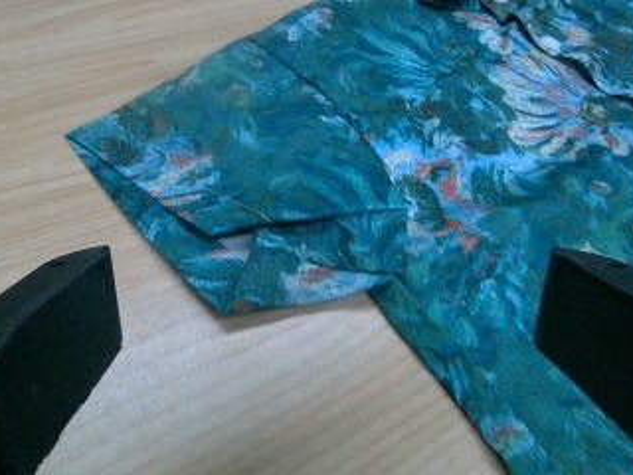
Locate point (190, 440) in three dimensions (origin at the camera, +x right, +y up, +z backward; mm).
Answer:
(-39, -62, -129)

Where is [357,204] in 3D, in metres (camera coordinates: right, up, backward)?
(0.016, 0.014, -0.180)

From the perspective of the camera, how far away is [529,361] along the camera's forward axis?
156 millimetres

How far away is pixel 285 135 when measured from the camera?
20.5cm

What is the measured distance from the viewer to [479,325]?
163 mm

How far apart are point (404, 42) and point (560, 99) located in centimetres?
9.6

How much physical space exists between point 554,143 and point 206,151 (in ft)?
0.594

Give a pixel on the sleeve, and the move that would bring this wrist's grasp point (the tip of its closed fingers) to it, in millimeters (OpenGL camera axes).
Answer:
(260, 198), offset (-24, 24, -63)

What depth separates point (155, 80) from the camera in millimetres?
225

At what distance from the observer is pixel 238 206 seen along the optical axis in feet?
0.562

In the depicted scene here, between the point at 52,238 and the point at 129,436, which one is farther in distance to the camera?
the point at 52,238

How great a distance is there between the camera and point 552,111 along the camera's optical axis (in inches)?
9.90

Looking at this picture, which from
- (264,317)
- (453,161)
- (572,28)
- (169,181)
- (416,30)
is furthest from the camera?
(572,28)

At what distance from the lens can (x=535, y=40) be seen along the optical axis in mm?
287

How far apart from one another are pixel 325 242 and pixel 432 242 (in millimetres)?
45

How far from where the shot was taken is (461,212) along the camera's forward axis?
0.632 ft

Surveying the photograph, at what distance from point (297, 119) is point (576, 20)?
240 mm

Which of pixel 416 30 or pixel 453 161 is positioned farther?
pixel 416 30
